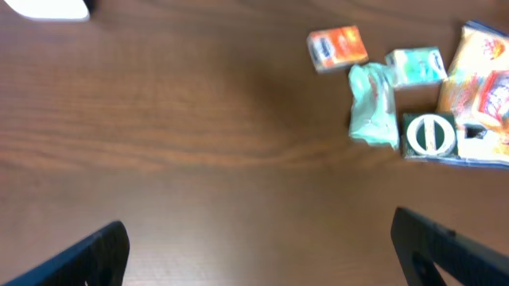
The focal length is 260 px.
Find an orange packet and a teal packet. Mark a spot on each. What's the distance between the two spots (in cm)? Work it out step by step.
Orange packet: at (335, 44), depth: about 36.8 cm
Teal packet: at (374, 123), depth: about 34.8 cm
Gap in the image plane: about 12.3 cm
Depth gap = 36.8 - 34.8 = 2.0 cm
Distance = sqrt(gap in the image plane^2 + depth gap^2) = sqrt(12.3^2 + 2.0^2) = 12.5 cm
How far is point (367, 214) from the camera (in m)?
0.360
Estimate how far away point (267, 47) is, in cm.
38.1
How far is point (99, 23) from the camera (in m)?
0.354
